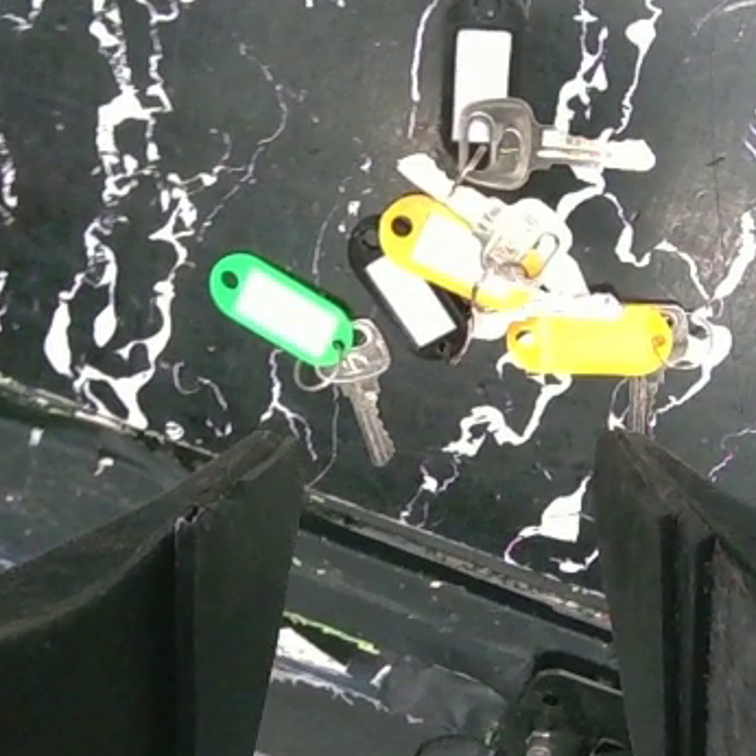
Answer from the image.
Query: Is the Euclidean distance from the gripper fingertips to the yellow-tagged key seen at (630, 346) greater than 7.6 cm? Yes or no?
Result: yes
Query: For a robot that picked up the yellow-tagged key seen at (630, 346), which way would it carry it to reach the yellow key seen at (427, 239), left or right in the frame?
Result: left
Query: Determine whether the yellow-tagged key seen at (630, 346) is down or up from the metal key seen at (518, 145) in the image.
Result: down
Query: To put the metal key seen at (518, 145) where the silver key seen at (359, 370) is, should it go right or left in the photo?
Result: left
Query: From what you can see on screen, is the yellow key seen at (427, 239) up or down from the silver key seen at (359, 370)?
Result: up
